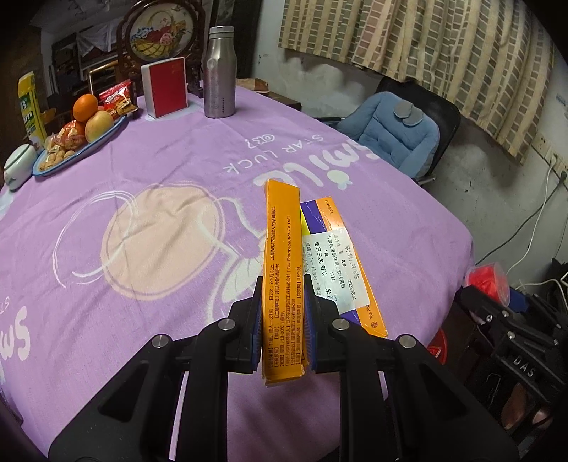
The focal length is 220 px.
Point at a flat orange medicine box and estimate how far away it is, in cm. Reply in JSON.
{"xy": [280, 270], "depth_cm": 10.3}
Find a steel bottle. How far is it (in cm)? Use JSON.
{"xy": [219, 73], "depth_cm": 34.7}
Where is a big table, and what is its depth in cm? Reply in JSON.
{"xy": [160, 220], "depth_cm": 21.9}
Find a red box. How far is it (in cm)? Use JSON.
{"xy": [165, 87], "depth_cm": 38.1}
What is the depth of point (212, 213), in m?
0.23
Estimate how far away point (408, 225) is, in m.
0.25
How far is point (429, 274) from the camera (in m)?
0.20
